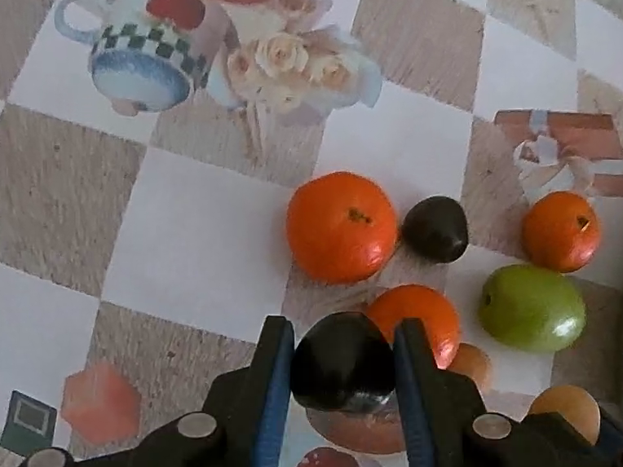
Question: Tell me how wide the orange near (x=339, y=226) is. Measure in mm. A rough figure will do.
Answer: 39 millimeters.

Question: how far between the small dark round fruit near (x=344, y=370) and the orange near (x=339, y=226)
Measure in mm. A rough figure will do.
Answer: 63 millimeters.

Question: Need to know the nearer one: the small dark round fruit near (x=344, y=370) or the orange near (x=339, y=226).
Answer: The small dark round fruit.

